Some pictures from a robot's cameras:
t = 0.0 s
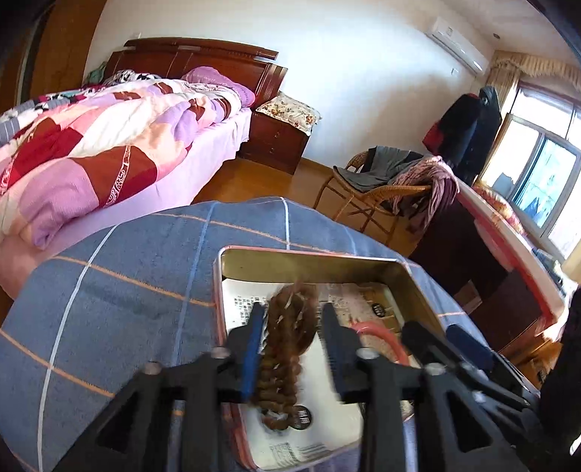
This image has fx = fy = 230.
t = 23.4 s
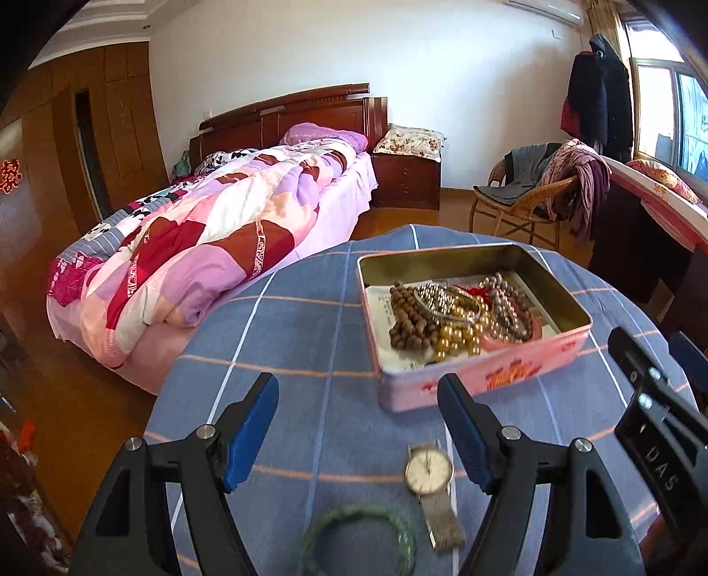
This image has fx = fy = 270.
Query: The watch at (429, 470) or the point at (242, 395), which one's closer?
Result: watch at (429, 470)
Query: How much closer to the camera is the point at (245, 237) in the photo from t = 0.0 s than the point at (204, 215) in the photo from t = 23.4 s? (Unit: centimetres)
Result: 47.9
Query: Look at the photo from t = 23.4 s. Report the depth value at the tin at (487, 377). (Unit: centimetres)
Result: 17.9
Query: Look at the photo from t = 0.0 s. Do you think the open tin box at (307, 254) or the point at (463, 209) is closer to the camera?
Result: open tin box at (307, 254)
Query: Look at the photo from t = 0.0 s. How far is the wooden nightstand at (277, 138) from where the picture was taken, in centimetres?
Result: 187.5
